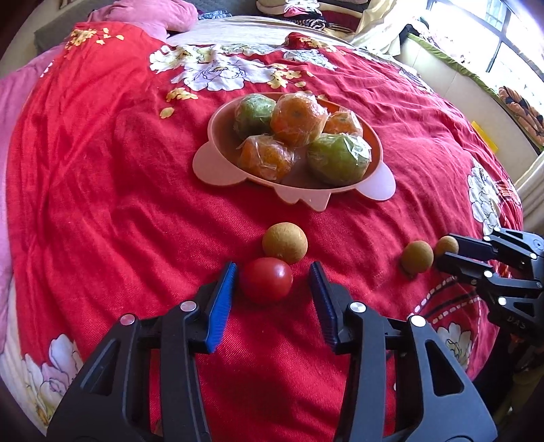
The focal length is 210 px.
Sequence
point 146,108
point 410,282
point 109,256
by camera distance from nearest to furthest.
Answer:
point 109,256 < point 410,282 < point 146,108

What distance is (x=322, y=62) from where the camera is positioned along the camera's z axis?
0.310 meters

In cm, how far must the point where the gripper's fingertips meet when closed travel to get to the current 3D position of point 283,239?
2.7

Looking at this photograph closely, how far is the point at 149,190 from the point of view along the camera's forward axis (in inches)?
5.34

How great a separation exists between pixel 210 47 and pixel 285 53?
17.8cm

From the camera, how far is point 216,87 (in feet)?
0.696

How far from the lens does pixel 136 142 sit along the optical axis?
153mm

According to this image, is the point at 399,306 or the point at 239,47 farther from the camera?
the point at 239,47

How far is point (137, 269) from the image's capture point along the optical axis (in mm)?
105

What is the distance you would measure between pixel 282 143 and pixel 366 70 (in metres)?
0.398

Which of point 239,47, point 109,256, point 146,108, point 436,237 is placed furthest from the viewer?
point 239,47

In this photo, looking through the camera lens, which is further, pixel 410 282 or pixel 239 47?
pixel 239 47

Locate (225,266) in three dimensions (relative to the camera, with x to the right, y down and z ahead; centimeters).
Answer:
(-2.5, 2.7, 11.1)

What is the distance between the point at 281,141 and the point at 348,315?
12.1cm

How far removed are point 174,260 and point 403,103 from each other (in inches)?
15.10

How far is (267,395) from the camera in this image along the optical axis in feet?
0.257

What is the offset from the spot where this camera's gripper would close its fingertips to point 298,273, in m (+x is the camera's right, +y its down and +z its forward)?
(0.016, -0.001, -0.009)

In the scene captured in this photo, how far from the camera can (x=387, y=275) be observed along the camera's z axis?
125 millimetres

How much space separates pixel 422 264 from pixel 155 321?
164mm

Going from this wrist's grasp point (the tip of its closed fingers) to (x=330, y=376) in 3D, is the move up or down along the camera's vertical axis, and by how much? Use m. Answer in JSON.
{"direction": "down", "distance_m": 0.055}

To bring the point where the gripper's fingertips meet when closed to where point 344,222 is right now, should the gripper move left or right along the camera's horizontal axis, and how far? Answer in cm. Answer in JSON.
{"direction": "right", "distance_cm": 5.1}

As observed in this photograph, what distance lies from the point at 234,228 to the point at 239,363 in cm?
8.0

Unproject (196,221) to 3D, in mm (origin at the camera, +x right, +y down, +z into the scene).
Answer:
(-48, 2, 129)

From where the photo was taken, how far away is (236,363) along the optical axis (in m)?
0.085

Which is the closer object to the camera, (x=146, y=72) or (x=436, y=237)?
(x=436, y=237)

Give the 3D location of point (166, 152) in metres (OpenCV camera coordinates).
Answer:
(-0.085, -0.053, 0.149)

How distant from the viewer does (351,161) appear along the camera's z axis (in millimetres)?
136
